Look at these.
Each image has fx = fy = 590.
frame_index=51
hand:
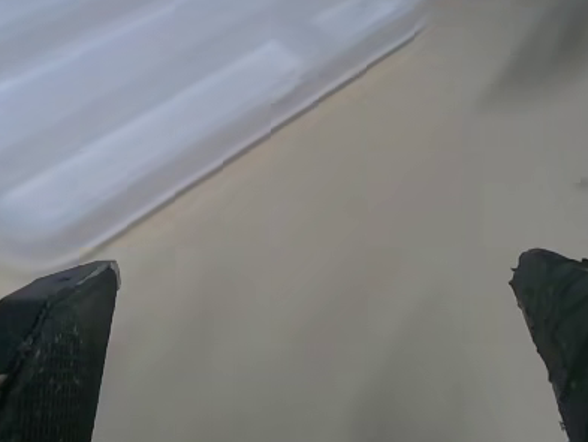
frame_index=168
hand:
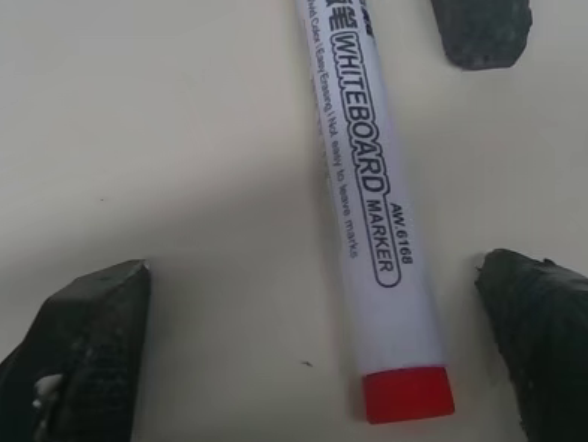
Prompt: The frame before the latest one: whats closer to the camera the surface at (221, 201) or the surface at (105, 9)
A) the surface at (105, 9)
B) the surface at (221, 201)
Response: B

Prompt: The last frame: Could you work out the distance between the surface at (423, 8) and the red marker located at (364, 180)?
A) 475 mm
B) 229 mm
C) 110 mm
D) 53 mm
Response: D

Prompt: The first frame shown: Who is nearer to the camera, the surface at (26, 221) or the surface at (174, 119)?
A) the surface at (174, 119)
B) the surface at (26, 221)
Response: B

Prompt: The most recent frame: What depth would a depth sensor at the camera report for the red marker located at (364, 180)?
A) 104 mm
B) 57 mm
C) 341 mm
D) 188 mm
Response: A

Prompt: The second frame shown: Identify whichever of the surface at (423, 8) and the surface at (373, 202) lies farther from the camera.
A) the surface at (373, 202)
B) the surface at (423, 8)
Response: B

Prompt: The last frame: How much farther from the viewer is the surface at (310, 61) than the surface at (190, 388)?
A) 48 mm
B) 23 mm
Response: B

